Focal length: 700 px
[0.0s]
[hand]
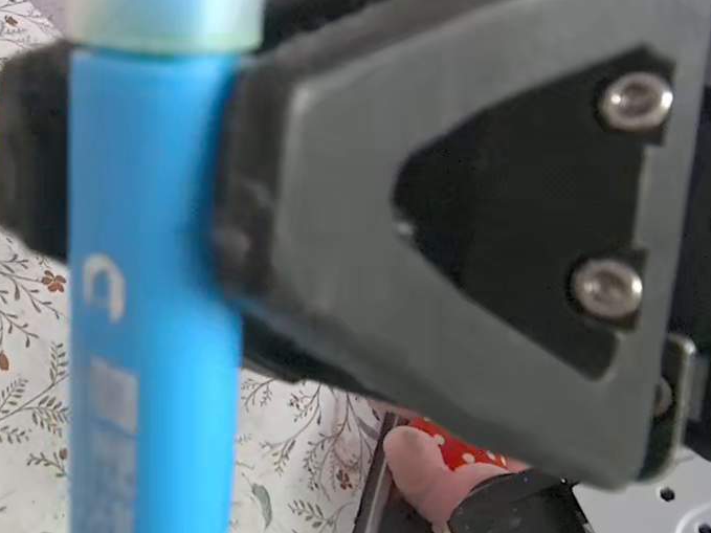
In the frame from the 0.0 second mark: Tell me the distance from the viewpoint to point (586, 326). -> About 10.2 centimetres.
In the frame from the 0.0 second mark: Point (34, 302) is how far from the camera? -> About 42.4 centimetres from the camera.
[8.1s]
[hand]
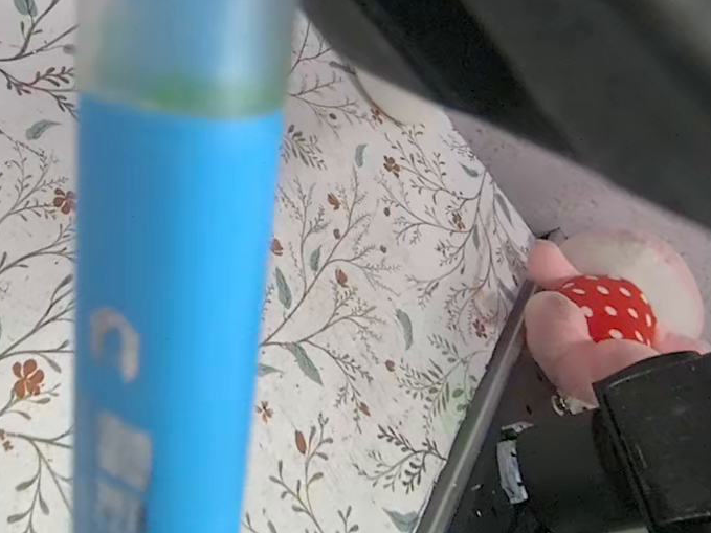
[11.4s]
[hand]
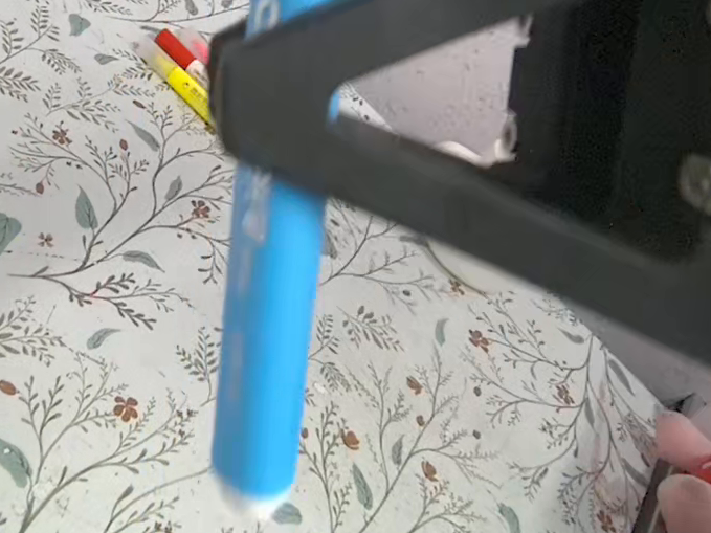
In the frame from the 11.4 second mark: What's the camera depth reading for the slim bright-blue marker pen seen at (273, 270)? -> 11.3 centimetres from the camera.
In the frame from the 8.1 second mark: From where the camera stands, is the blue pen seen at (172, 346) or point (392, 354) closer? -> The blue pen seen at (172, 346) is nearer.
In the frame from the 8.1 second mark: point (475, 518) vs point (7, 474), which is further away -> Probably point (475, 518).
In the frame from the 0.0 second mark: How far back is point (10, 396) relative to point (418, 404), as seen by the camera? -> About 29.4 centimetres.
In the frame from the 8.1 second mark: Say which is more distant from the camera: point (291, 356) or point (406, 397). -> Point (406, 397) sits farther back.
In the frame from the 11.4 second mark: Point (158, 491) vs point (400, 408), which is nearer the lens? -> Closer: point (158, 491)
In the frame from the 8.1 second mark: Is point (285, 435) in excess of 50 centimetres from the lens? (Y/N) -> N
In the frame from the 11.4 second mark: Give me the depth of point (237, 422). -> Its depth is about 12.1 centimetres.
